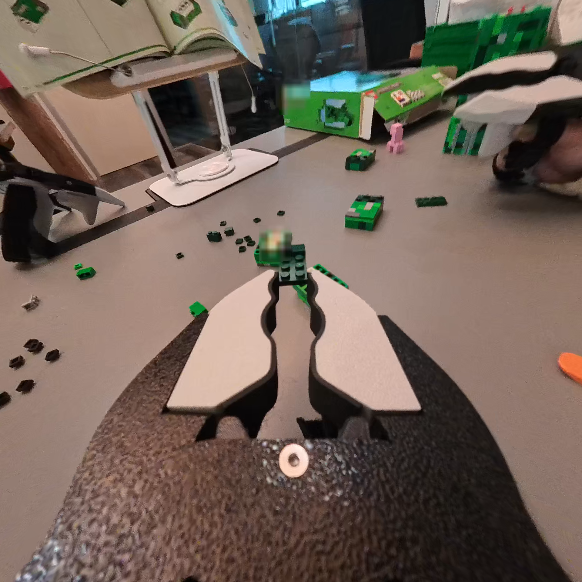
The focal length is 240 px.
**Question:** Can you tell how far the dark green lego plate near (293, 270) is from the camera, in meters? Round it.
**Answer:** 0.13

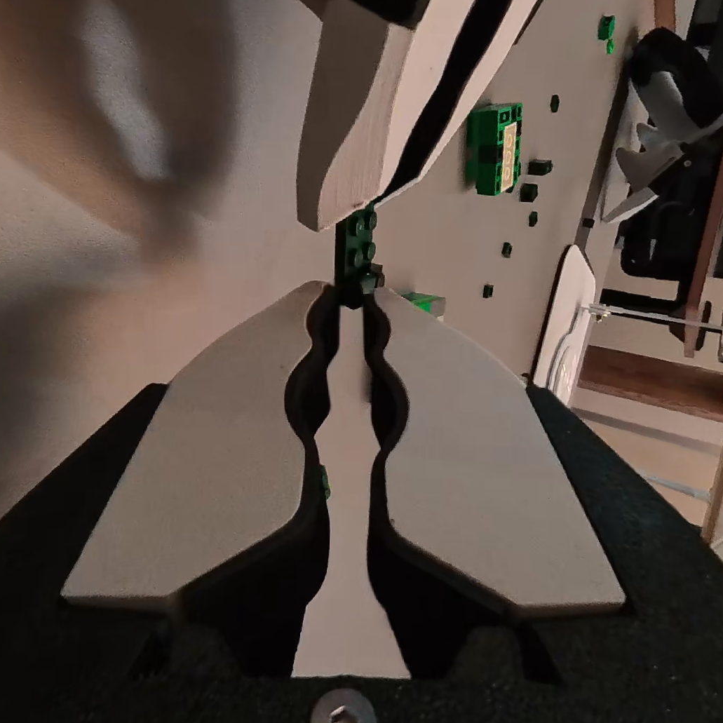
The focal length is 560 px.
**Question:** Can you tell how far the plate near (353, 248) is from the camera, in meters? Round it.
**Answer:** 0.14

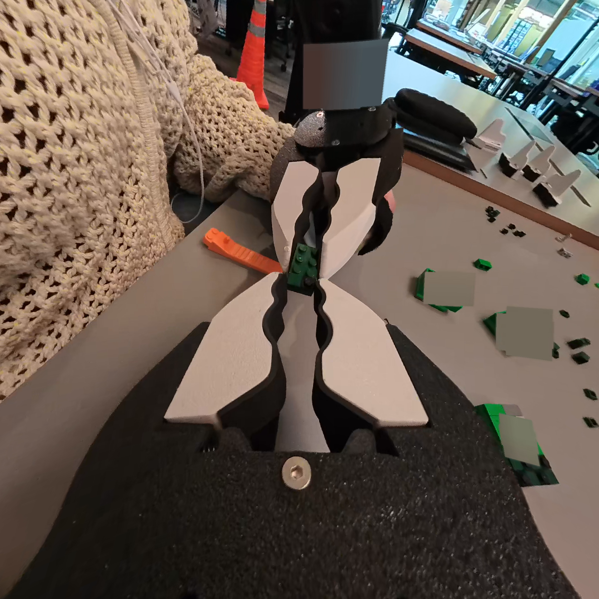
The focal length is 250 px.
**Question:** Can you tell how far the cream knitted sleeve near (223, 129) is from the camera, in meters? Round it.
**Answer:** 0.25

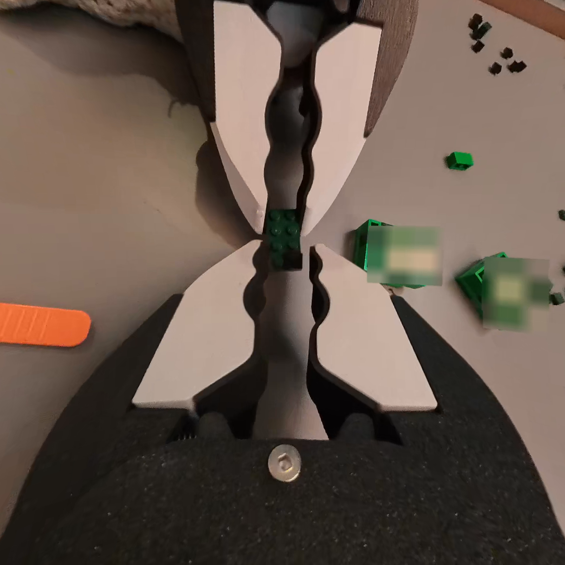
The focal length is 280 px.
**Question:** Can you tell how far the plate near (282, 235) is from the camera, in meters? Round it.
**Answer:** 0.14

